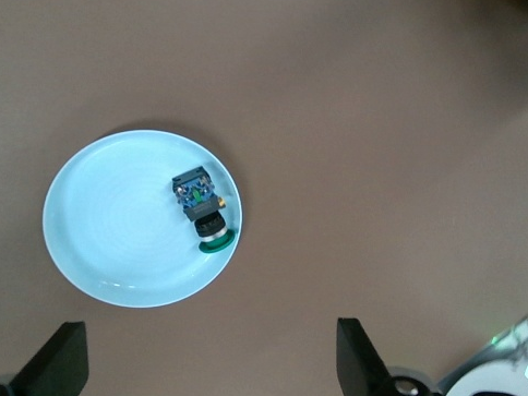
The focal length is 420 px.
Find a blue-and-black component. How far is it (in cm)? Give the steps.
Location: (192, 187)
Edges: (187, 171), (223, 248)
Size in the image = √((223 − 187)² + (248 − 171)²) = 85 px
Physical size ≈ 8.2 cm
Depth = focal length × physical size / size in the image = 420 × 8.2 / 85 = 40.5 cm
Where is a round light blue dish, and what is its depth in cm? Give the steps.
Location: (120, 236)
Edges: (43, 218), (241, 218)
Size in the image = 241 − 43 = 198 px
Physical size ≈ 18.5 cm
Depth = focal length × physical size / size in the image = 420 × 18.5 / 198 = 39.2 cm
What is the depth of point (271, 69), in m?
0.400
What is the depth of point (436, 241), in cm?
50.2
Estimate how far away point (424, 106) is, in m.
0.444
